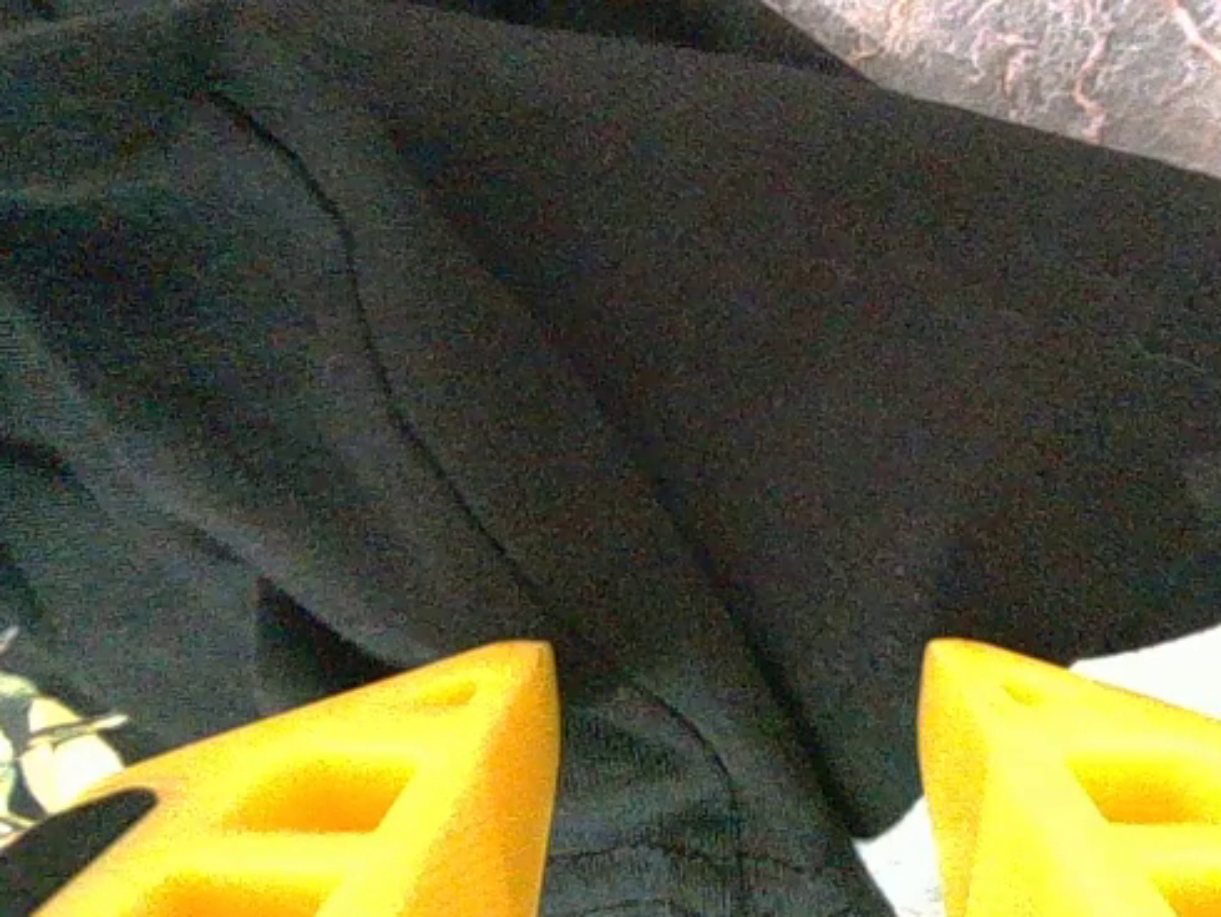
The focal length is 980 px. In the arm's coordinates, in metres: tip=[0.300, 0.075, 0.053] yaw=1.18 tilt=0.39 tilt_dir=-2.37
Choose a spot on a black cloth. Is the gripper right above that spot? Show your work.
Black cloth: at (429, 280)
Where the gripper would land: (781, 613)
Gap right in the picture ≈ -0.036 m
Gap up in the picture ≈ 0.035 m
Picture right, in the arm's axes = (cos(yaw), sin(yaw)) = (cos(1.18), sin(1.18)) = (0.381, 0.925)
Picture up, in the arm's axes = (-sin(yaw), cos(yaw)) = (-0.925, 0.381)
Move = gap right * picture right + gap up * picture up = -0.036 * (0.381, 0.925) + 0.035 * (-0.925, 0.381) = (-0.046, -0.020) m
New position = tip + move = (0.300, 0.075) + (-0.046, -0.020) = (0.254, 0.055) m
Distance to move = sqrt((-0.046)^2 + (-0.020)^2) = 0.050 m
Lined up (within 0.02 m)? 0.050 >= 0.02, so no
